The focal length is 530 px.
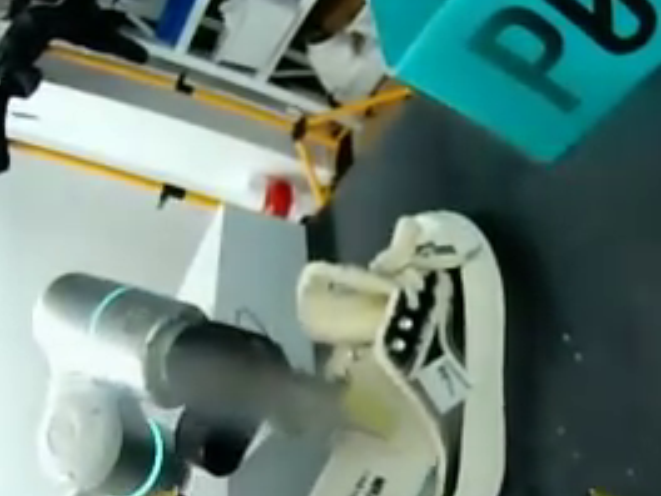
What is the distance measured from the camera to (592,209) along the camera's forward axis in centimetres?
34.1

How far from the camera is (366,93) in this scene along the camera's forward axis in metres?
2.65

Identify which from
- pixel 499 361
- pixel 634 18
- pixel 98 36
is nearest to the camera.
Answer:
pixel 634 18

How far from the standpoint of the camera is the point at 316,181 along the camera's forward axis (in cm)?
246.7

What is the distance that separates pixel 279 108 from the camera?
262.5cm

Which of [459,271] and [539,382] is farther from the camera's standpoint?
[459,271]

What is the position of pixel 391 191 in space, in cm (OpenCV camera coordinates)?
(7.2, -6.8, 62.4)

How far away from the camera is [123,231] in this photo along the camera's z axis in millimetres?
2155

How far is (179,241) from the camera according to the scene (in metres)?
2.27

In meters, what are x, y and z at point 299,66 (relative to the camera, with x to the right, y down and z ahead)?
(-0.188, -1.013, 2.828)

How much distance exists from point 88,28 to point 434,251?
2.11 metres

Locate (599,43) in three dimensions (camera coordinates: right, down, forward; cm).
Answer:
(17.5, -14.4, 30.5)

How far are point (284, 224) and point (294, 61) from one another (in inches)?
87.35

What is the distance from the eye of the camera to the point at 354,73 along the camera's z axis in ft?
8.57

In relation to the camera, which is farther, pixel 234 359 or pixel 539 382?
pixel 234 359

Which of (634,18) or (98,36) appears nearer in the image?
(634,18)

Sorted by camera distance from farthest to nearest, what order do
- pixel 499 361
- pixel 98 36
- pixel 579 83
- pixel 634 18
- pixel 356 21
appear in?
pixel 356 21 → pixel 98 36 → pixel 499 361 → pixel 579 83 → pixel 634 18

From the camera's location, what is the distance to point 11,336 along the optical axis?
65.51 inches

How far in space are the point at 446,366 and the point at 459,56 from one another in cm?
21.3

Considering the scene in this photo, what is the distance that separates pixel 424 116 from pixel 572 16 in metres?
0.32

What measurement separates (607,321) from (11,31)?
2.29 meters

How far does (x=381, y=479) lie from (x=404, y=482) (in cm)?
1.6

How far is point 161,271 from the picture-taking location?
2.14 metres
